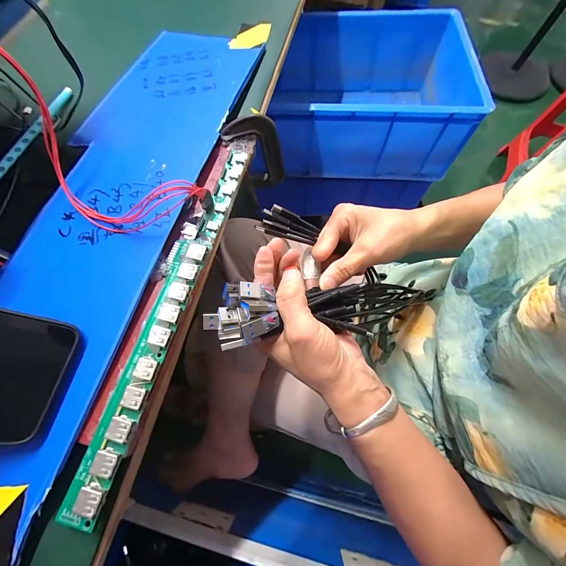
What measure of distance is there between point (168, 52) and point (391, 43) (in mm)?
646

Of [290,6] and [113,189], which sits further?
[290,6]

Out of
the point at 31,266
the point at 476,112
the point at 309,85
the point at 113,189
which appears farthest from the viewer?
the point at 309,85

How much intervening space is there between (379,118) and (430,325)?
0.403 metres

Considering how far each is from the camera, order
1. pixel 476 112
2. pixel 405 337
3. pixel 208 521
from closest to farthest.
pixel 405 337, pixel 208 521, pixel 476 112

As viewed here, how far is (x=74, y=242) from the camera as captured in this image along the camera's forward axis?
230 mm

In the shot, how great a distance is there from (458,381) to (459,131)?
19.90 inches

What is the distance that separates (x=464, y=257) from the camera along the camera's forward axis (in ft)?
0.819

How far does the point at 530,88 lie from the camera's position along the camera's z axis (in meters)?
1.440

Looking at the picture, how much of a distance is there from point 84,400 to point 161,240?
0.425ft

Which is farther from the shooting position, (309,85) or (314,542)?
(309,85)

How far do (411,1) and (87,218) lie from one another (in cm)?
224.1

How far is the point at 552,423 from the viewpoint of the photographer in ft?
0.504

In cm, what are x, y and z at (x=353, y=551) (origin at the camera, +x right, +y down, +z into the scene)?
(10.6, 40.3, 40.4)

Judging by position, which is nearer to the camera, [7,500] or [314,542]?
[7,500]

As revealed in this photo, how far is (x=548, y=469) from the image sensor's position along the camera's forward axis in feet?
0.503

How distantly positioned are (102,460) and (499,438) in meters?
0.260

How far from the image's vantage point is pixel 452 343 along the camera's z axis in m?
0.248

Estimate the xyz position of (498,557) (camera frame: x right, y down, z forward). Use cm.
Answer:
(14.3, 18.2, 17.9)

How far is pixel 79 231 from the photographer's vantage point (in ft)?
0.762

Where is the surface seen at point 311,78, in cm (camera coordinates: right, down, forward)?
(7.7, -55.6, 72.7)

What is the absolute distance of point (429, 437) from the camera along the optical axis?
0.954 ft

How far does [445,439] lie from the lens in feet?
0.851
